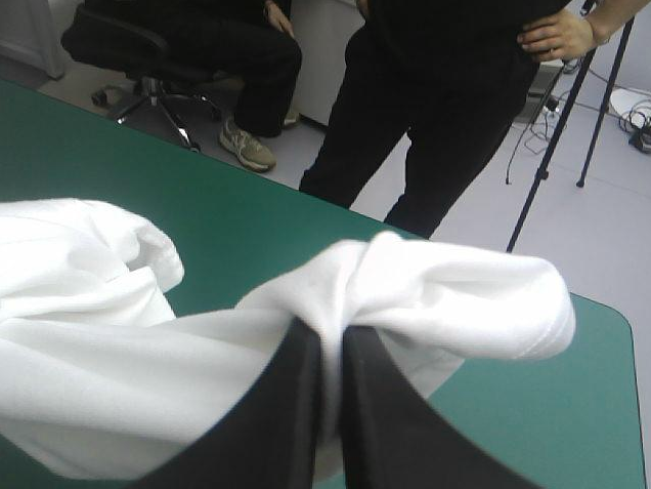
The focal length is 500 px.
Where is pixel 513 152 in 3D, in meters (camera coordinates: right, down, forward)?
(0.850, -0.418, 2.284)

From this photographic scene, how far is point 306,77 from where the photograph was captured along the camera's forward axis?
202.6cm

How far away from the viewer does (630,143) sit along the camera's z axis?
247.2 centimetres

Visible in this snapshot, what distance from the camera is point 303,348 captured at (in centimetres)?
10.1

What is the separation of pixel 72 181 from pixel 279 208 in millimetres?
304

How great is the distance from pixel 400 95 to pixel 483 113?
6.84 inches

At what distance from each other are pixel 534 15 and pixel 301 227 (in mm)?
539

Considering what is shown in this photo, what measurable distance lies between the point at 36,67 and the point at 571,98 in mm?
2183

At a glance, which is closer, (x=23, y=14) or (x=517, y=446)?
(x=517, y=446)

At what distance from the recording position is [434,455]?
0.068m

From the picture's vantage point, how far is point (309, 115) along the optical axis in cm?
214.3

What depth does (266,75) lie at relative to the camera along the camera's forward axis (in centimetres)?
176.2

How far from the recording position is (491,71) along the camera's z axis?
37.16 inches

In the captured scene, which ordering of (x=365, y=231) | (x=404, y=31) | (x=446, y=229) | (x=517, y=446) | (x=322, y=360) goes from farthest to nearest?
(x=446, y=229), (x=404, y=31), (x=365, y=231), (x=517, y=446), (x=322, y=360)

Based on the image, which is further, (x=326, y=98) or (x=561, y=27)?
(x=326, y=98)

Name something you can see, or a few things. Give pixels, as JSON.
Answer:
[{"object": "T-shirt", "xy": [389, 289]}]

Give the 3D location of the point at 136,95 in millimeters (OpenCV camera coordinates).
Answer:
(-766, -603, 2038)

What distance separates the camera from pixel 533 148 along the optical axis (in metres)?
2.338
